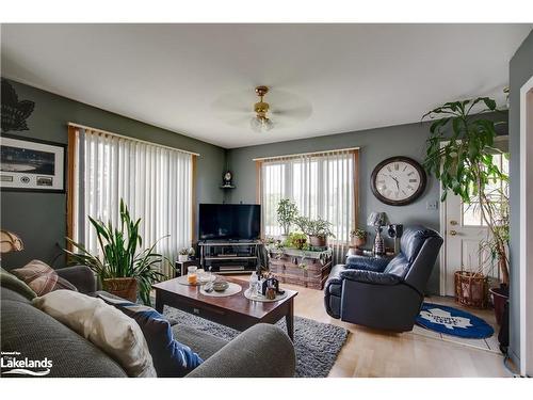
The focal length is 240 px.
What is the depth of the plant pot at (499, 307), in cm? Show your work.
Edges: (492, 287), (500, 324)
True size ≈ 32.9 cm
Size in pixels = √((500 − 492)² + (324 − 287)²) = 38 px
Depth = focal length × true size / size in pixels = 240 × 32.9 / 38 = 207.8 cm
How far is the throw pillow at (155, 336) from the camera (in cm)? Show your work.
Edges: (102, 291), (176, 377)
True size ≈ 40.7 cm
Size in pixels = √((176 − 102)² + (377 − 291)²) = 113 px
Depth = focal length × true size / size in pixels = 240 × 40.7 / 113 = 86.4 cm
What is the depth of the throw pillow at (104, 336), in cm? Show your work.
Edges: (44, 294), (156, 377)
True size ≈ 42.9 cm
Size in pixels = √((156 − 44)² + (377 − 294)²) = 139 px
Depth = focal length × true size / size in pixels = 240 × 42.9 / 139 = 74.1 cm
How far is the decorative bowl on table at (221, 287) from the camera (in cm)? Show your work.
Edges: (213, 286), (228, 286)
True size ≈ 12.6 cm
Size in pixels = 228 − 213 = 15 px
Depth = focal length × true size / size in pixels = 240 × 12.6 / 15 = 201.6 cm
